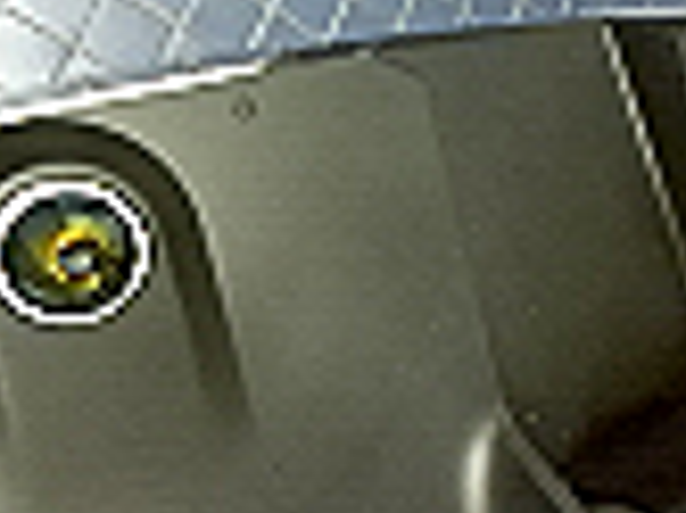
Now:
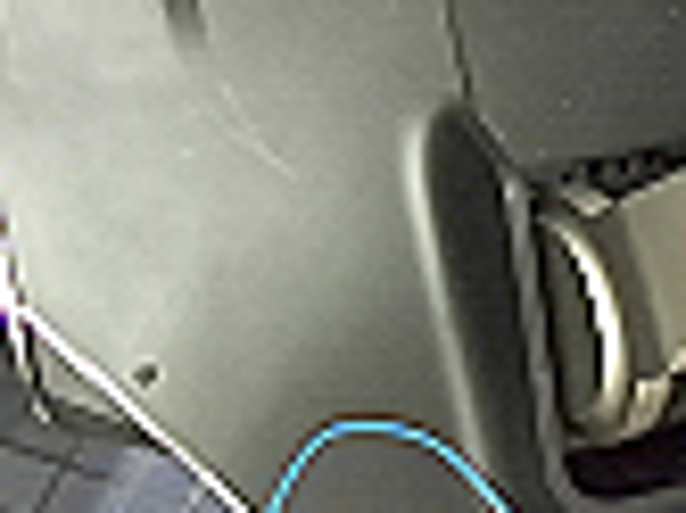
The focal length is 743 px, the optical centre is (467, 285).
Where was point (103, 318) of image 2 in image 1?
out of view
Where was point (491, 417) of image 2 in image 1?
out of view
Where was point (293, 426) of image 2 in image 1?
out of view
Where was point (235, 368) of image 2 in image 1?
out of view
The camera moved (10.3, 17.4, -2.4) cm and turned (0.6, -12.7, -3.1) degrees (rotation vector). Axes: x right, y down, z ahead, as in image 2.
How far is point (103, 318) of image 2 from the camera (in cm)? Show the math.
Same point in image 1: out of view, so can't triangulate
Depth ≈ 33.5 cm
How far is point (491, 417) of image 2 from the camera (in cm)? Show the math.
Same point in image 1: out of view, so can't triangulate
Depth ≈ 38.8 cm
